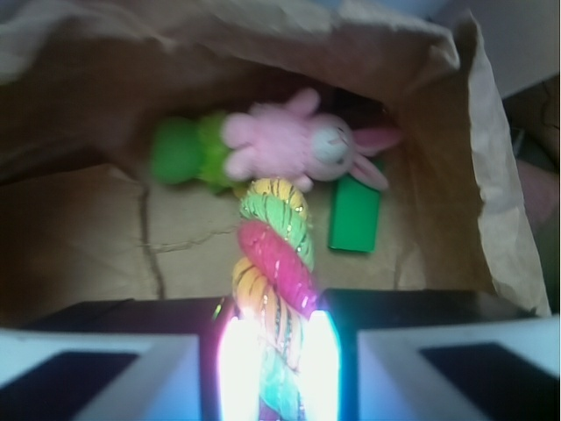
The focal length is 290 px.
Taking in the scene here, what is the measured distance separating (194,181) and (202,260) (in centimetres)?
5.0

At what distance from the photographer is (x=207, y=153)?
15.7 cm

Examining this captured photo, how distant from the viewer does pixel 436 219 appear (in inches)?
6.59

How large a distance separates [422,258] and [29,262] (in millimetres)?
245

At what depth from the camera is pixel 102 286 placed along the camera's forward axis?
168 mm

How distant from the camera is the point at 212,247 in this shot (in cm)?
18.6

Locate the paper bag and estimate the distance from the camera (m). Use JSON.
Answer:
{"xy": [88, 254], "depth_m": 0.168}

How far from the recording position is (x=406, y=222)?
195mm

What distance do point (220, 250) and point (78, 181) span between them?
94 millimetres

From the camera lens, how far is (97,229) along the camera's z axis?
17.0 centimetres

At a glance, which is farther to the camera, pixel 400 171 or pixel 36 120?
pixel 400 171

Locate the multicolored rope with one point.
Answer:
[273,264]

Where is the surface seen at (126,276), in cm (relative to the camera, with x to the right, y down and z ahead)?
(-8.4, 3.7, 17.1)

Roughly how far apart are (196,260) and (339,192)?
3.92 inches

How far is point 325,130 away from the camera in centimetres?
14.9

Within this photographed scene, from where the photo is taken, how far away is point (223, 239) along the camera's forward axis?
0.19 m

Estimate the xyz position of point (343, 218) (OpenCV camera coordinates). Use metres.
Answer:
(0.048, 0.003, 0.180)
